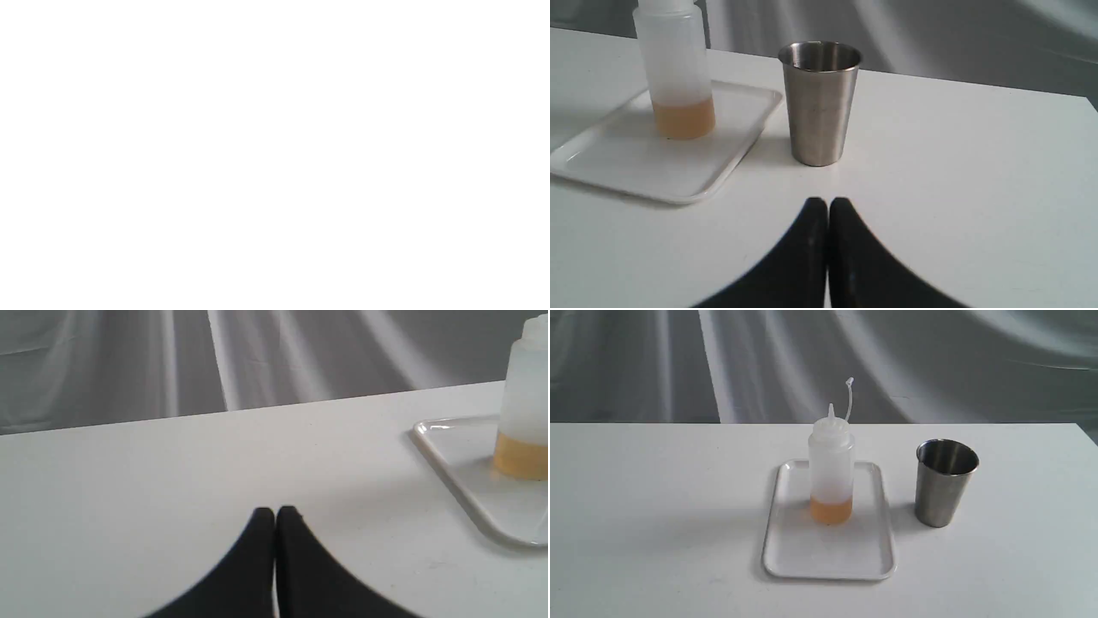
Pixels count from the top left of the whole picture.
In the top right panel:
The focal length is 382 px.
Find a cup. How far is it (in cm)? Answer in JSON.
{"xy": [818, 103], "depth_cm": 41.1}
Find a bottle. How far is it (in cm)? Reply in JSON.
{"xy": [678, 77], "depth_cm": 43.5}
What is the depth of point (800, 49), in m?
0.46
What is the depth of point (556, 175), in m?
0.40
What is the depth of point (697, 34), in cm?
42.9
